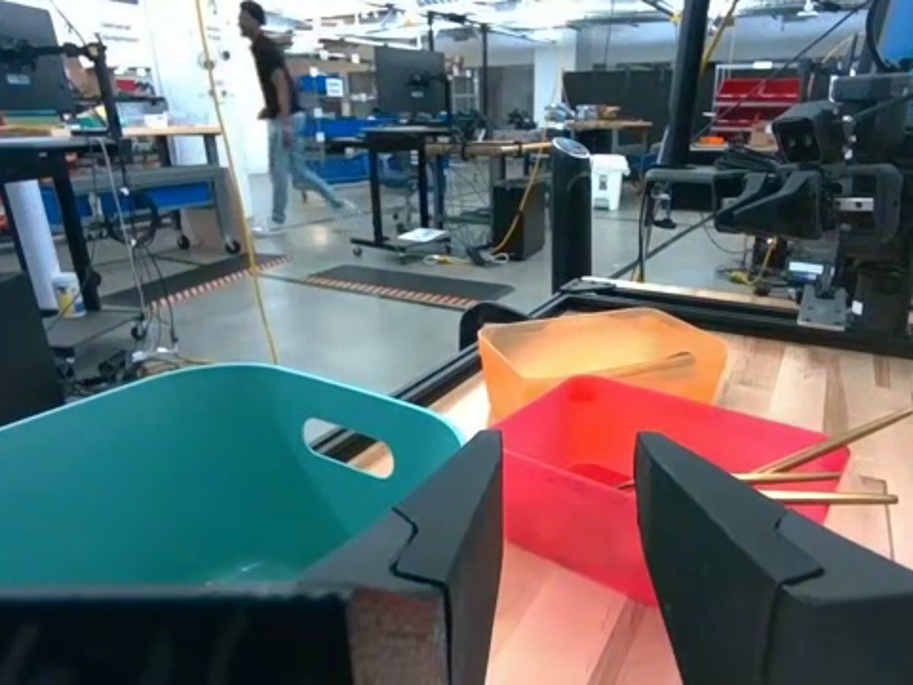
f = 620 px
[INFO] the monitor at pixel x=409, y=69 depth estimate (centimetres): 461.8
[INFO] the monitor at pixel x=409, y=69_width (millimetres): 514
